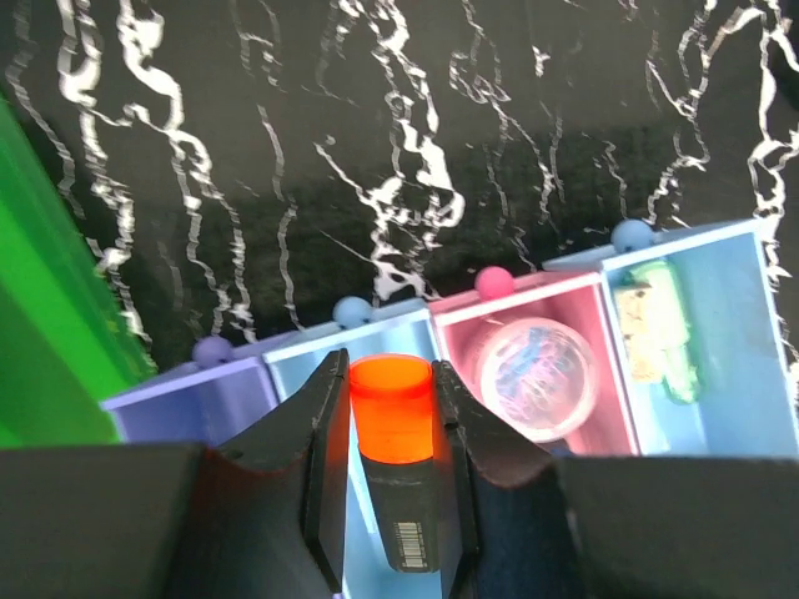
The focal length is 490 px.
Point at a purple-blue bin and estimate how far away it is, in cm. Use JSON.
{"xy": [187, 404], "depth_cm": 27.0}
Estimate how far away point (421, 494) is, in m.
0.17
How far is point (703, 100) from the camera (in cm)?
27.6
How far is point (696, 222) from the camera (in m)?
0.28
